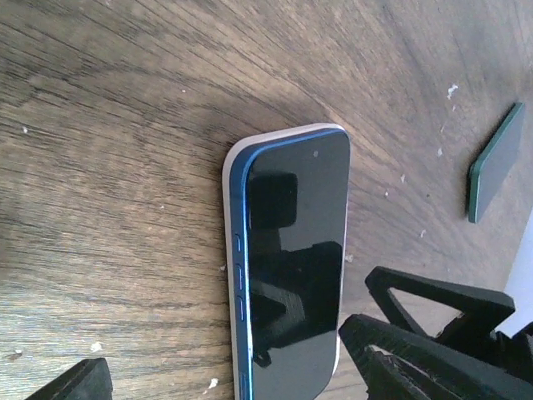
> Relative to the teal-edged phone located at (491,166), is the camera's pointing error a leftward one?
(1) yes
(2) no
1
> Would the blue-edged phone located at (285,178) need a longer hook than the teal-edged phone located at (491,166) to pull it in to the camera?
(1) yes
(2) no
2
